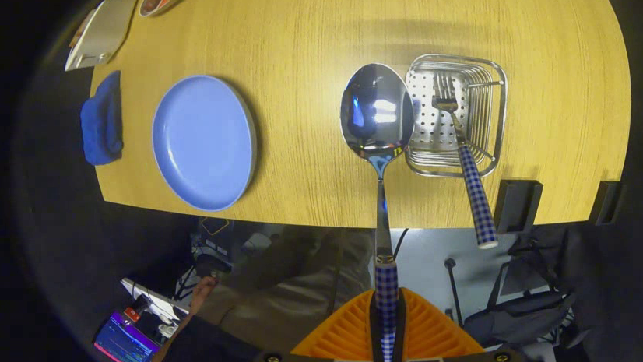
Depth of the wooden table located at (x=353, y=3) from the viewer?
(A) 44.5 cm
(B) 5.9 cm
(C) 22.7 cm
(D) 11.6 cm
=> C
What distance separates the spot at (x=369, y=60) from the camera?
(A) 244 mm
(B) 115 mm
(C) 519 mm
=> A
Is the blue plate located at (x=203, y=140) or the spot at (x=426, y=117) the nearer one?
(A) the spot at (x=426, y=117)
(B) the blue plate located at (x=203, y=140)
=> A
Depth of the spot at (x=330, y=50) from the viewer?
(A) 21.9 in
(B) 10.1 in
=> B
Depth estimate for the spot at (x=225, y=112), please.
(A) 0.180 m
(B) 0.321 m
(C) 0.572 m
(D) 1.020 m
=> B
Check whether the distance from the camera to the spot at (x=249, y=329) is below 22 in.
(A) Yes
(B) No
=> A
